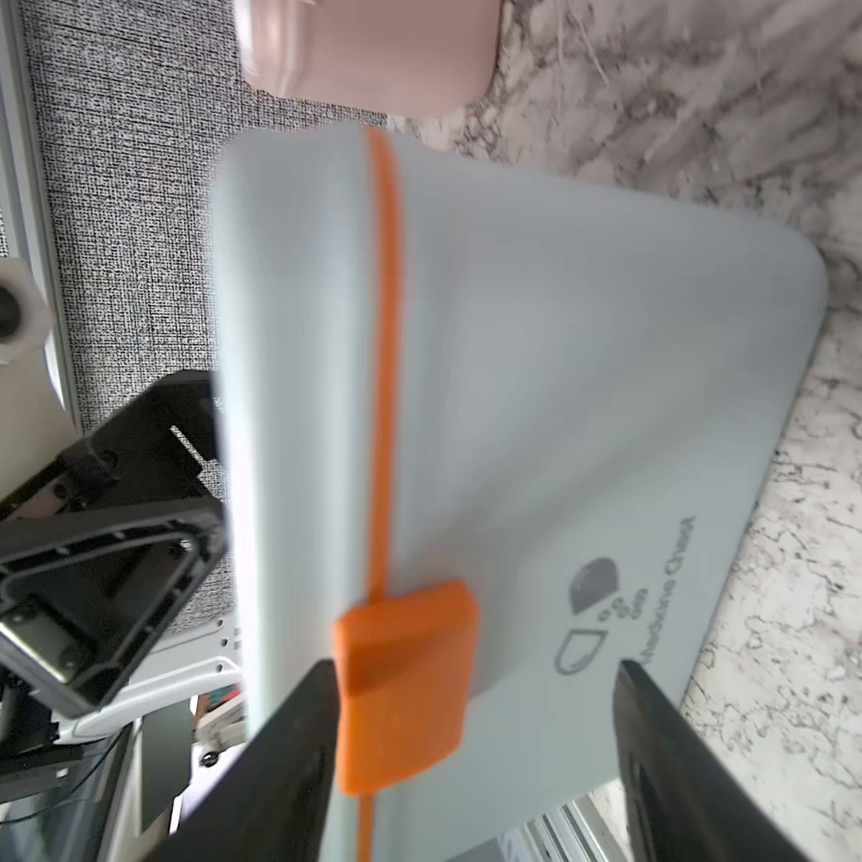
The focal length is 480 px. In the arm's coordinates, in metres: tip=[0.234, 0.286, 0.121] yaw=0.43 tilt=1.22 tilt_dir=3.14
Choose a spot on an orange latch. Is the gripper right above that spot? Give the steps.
Orange latch: pixel (402, 672)
Going straight down, the gripper lands at: (839, 603)
Gap right in the picture ~ -0.006 m
Gap up in the picture ~ 0.004 m
Picture right, in the arm's axes = (cos(yaw), sin(yaw)) = (cos(0.43), sin(0.43)) = (0.909, 0.417)
Picture up, in the arm's axes = (-sin(yaw), cos(yaw)) = (-0.417, 0.909)
Move = gap right * picture right + gap up * picture up = -0.006 * (0.909, 0.417) + 0.004 * (-0.417, 0.909) = (-0.007, 0.001) m
Target = tip + move = (0.234, 0.286) + (-0.007, 0.001) = (0.227, 0.287) m
Distance to move = sqrt((-0.007)**2 + 0.001**2) = 0.007 m
Lined up (within 0.02 m)? 0.007 < 0.02, so yes
